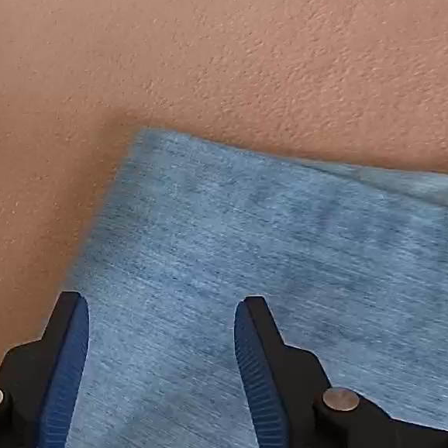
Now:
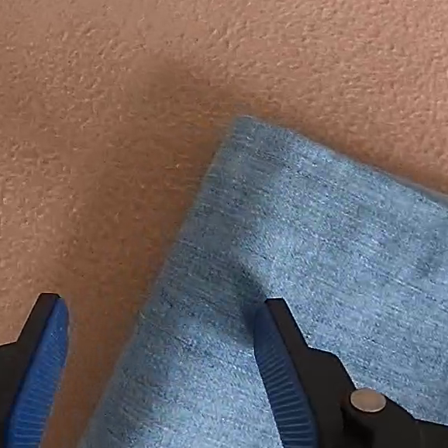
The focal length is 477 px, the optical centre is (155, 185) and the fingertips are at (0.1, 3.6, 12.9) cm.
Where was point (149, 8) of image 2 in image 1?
[106, 79]
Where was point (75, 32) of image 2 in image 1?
[62, 100]
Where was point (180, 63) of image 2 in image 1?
[121, 109]
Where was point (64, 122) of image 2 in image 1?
[53, 155]
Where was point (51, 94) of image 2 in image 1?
[46, 141]
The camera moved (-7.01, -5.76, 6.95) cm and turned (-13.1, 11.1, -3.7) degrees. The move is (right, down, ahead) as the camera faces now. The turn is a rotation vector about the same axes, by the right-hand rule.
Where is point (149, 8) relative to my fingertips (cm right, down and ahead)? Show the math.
Match in image 1: (106, 79)
Lens distortion: small
With the camera's turn undone = (106, 79) rotated by (13.1, -11.1, 3.7) degrees = (12, -58)
Shift in x = 12 - 149 = -137 px
Pixels from centre = 12 - 155 = -143 px
Depth = (focal length · move right - pixels from centre · move ahead) / shift = (477 · (-7.01) - (-143) · 6.95) / (-137) = (-3343.77 - (-993.85)) / (-137) = -2349.92 / (-137) = 17.2 cm
Right of the camera ≈ -0.2 cm
Down from the camera ≈ -6.7 cm
Offset = (right, down, depth) - fingertips = (-0.2, -6.7, 17.2) - (0.1, 3.6, 12.9) = (-0.3, -10.3, 4.3) cm
Would closing now pinch that exact spot? no
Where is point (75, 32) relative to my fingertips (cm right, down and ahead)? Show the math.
Match in image 1: (62, 100)
Lens distortion: small
With the camera's turn undone = (62, 100) rotated by (13.1, -11.1, 3.7) degrees = (-40, -39)
Shift in x = -40 - 75 = -115 px
Pixels from centre = -40 - 155 = -195 px
Depth = (focal length · move right - pixels from centre · move ahead) / shift = (477 · (-7.01) - (-195) · 6.95) / (-115) = (-3343.77 - (-1355.25)) / (-115) = -1988.52 / (-115) = 17.3 cm
Right of the camera ≈ -3.0 cm
Down from the camera ≈ -5.8 cm
Offset = (right, down, depth) - fingertips = (-3.0, -5.8, 17.3) - (0.1, 3.6, 12.9) = (-3.1, -9.4, 4.4) cm
Would closing now pinch that exact spot? no
